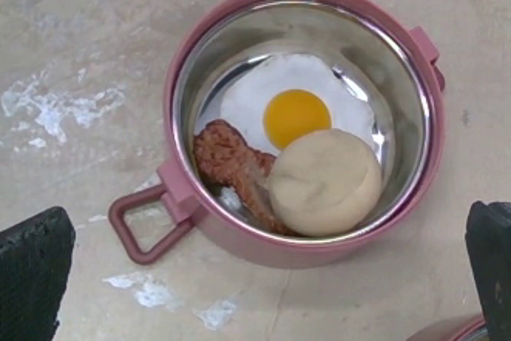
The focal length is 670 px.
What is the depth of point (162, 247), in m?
0.357
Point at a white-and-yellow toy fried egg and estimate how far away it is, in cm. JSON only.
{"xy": [286, 99], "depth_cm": 39.2}
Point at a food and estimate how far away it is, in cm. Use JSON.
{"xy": [323, 182], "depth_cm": 32.7}
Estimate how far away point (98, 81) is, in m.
0.387
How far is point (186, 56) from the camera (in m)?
0.342
